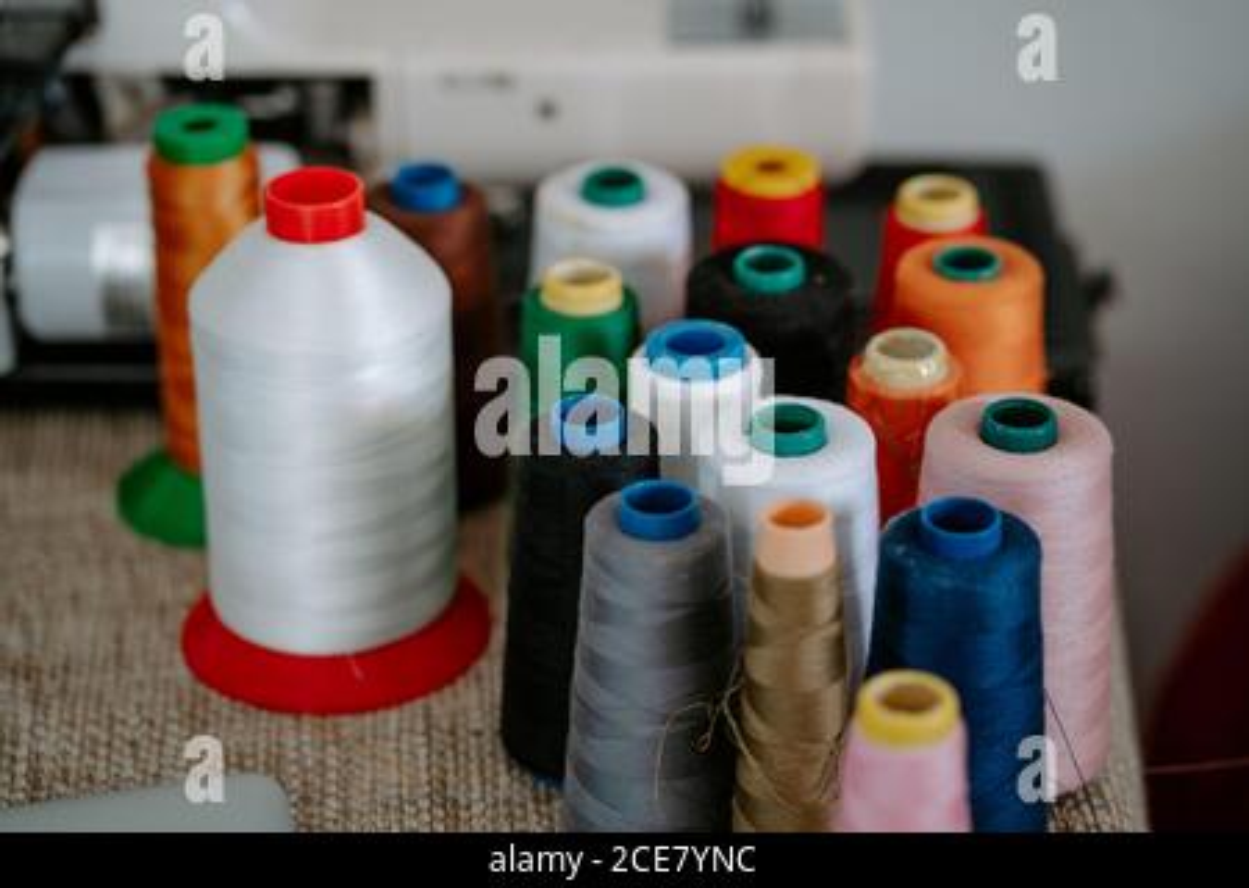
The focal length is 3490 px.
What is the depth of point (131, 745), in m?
1.345
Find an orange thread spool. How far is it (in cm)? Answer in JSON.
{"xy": [192, 240], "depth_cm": 141.6}
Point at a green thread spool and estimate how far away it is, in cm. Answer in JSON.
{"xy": [575, 326], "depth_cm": 135.0}
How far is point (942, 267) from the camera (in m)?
1.365
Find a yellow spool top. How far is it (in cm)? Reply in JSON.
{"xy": [770, 170], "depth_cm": 143.5}
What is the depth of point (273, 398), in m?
1.305
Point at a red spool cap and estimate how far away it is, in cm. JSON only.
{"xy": [340, 672], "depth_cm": 136.7}
